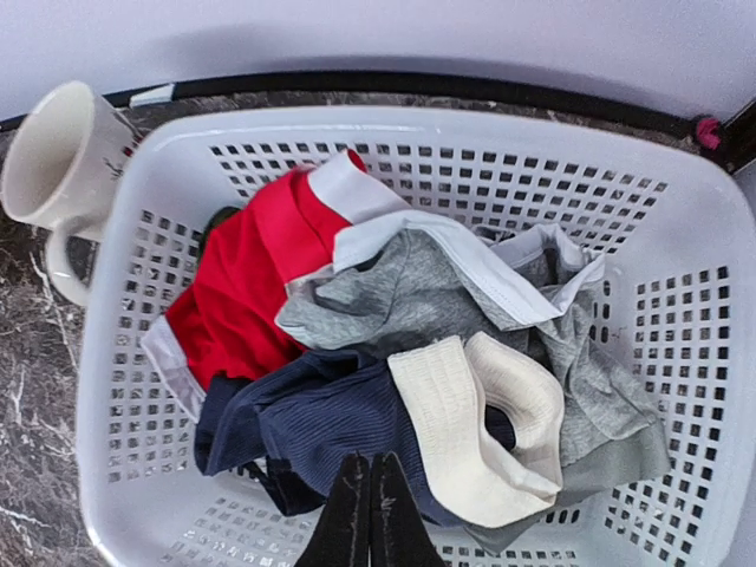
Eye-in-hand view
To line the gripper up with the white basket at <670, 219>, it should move 16.7 centimetres to the right and 4.2 centimetres up.
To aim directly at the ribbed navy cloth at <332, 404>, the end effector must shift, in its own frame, down.
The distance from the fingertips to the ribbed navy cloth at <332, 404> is 7.9 centimetres.
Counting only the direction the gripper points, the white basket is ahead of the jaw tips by 11.5 centimetres.
